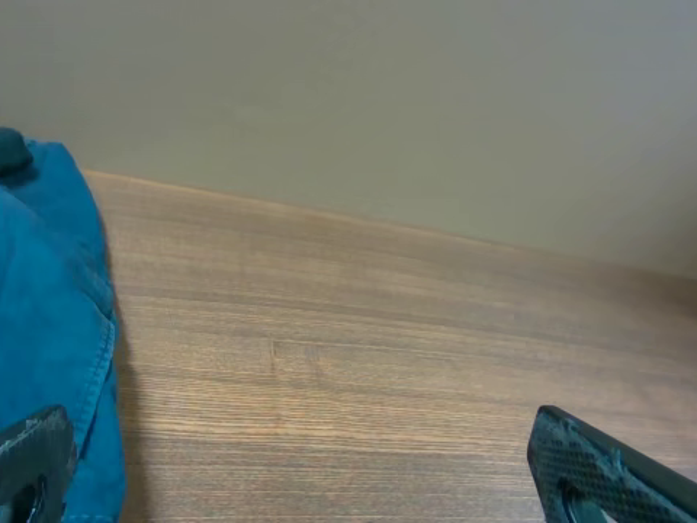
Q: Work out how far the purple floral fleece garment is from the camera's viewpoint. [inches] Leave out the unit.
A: No purple floral fleece garment in view
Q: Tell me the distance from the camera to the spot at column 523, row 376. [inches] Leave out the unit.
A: 17.8
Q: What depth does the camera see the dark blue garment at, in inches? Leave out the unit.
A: 10.5
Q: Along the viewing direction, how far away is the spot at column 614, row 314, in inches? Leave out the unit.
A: 25.1
